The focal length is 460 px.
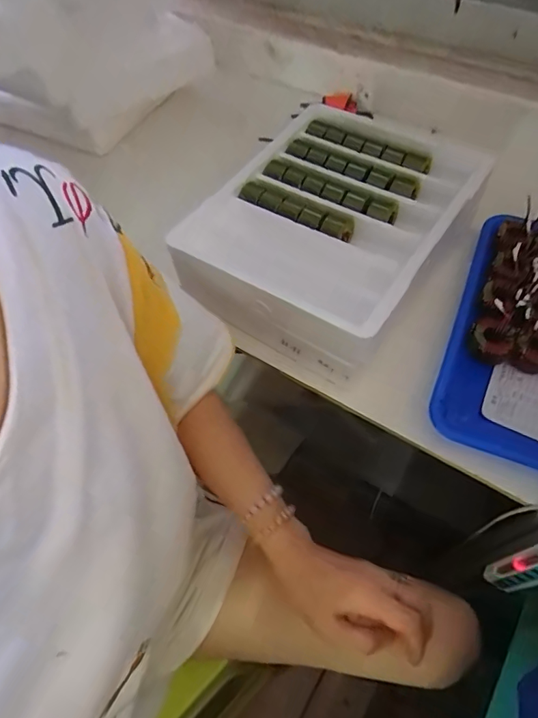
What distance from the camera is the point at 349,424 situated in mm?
922

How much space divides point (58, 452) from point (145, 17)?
814mm

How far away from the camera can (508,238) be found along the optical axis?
57.6 cm

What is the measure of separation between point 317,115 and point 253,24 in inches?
12.54

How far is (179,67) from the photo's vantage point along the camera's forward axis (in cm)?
78.5

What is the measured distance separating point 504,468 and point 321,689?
79.3 centimetres

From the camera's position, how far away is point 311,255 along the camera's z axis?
492 mm

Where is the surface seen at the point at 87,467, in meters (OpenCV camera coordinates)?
(-0.107, 0.064, 0.272)

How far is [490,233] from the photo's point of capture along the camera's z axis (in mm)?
605

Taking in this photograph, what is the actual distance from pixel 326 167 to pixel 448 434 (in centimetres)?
35.3

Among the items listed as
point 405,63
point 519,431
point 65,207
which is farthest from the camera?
point 405,63

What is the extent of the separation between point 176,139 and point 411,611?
796 millimetres

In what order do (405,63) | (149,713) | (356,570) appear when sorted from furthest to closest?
(405,63) → (149,713) → (356,570)

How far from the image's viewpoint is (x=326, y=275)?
1.560 ft

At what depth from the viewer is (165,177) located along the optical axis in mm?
852

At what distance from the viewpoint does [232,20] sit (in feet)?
2.76

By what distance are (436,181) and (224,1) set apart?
597 millimetres

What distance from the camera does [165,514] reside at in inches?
14.23

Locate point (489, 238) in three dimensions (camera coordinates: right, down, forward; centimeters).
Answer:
(28.6, -15.6, 60.1)

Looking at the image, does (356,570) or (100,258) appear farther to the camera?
(356,570)

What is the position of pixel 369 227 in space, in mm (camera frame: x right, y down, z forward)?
(112, -146, 516)

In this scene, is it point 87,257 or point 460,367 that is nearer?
point 87,257

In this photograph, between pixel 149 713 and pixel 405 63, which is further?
pixel 405 63
